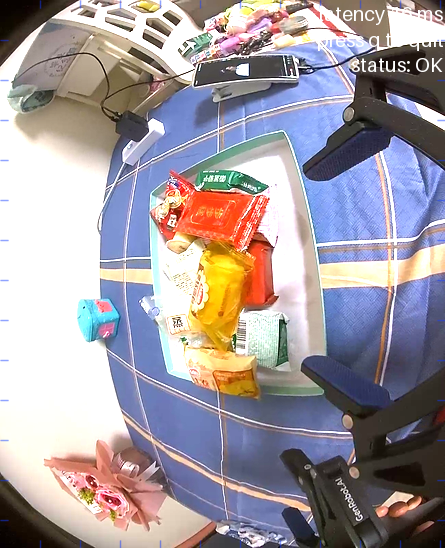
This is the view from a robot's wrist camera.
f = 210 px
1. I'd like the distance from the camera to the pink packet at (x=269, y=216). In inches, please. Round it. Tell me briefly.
Close to 8 inches.
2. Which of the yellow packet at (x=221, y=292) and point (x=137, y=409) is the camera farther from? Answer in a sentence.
That would be point (x=137, y=409).
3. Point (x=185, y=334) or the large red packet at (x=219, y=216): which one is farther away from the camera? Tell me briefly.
Looks like point (x=185, y=334).
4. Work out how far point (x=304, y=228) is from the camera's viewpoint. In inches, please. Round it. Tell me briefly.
Roughly 8 inches.
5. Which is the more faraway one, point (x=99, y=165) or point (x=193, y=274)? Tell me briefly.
Point (x=99, y=165).
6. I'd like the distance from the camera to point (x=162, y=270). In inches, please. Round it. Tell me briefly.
About 12 inches from the camera.
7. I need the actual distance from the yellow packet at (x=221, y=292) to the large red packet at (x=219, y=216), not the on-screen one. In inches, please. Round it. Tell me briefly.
Just about 3 inches.
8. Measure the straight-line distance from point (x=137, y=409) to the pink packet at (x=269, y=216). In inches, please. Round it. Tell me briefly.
About 21 inches apart.
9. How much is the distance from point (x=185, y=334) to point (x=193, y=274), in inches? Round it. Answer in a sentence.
The distance is about 3 inches.
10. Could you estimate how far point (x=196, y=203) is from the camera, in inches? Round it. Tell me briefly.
Maybe 9 inches.
